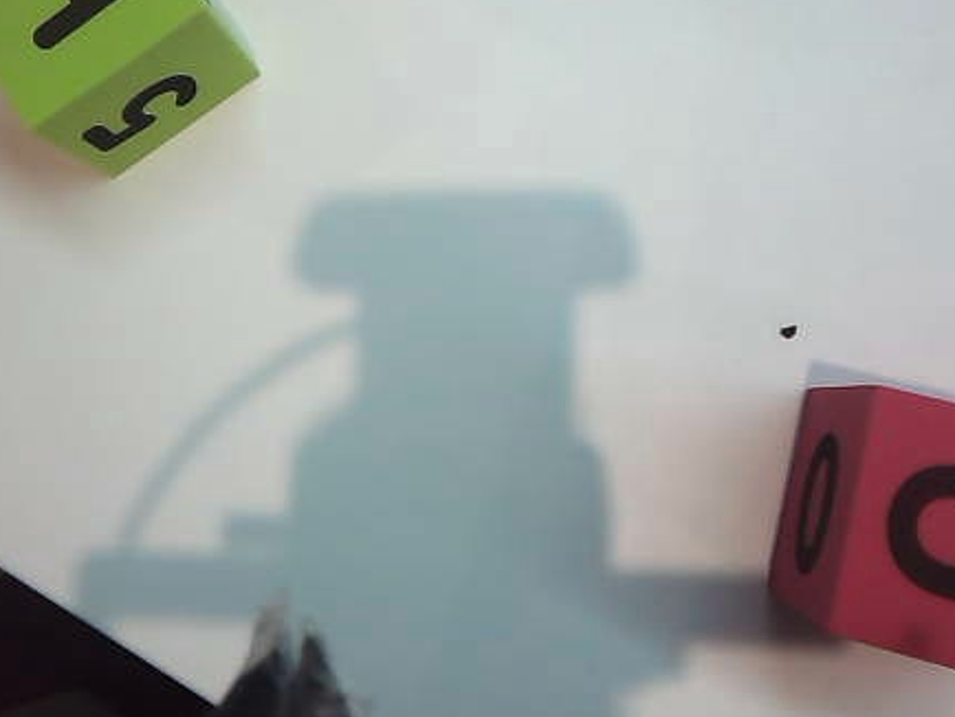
The correct sideways move for the gripper to line up with the red block at pixel 927,524 is to the right.
The sideways direction that takes the gripper away from the lime green block at pixel 86,18 is right.
The answer for where the lime green block at pixel 86,18 is vertically in the image relative to the red block at pixel 927,524 is up.
